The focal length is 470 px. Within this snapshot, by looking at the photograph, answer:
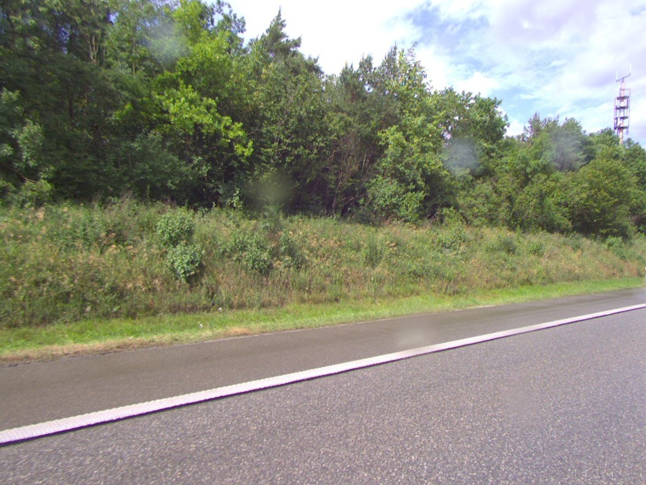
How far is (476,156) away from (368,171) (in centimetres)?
1374

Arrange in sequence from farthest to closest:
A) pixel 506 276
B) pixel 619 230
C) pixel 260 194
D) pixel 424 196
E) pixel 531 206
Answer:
pixel 619 230 > pixel 531 206 > pixel 424 196 > pixel 506 276 > pixel 260 194

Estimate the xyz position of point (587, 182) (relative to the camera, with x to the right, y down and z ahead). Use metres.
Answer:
(20.04, -4.32, 35.73)

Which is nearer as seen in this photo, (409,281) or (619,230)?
(409,281)

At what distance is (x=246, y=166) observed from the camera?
62.2 feet

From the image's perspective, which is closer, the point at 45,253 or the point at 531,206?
the point at 45,253

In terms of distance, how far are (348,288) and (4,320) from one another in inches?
372

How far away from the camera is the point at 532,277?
22.8m

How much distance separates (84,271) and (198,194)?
916 centimetres

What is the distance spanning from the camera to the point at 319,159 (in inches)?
874

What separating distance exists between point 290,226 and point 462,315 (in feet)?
25.4

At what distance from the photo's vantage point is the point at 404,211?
23788mm

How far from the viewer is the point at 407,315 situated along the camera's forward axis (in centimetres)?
1197

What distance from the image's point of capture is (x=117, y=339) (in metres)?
8.58

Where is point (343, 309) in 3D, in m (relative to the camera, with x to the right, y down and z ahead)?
(0.60, 1.88, 13.63)

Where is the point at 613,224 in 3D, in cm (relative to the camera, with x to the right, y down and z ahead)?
(2416, -143, 3917)

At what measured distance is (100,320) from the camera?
9.91 metres

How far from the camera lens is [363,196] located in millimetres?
26650

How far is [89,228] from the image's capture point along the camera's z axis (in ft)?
37.2

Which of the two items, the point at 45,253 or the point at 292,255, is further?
the point at 292,255

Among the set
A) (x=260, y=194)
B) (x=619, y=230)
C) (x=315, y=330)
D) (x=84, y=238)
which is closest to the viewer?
(x=315, y=330)

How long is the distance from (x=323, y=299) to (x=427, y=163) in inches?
528

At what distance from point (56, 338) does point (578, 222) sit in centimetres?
3890
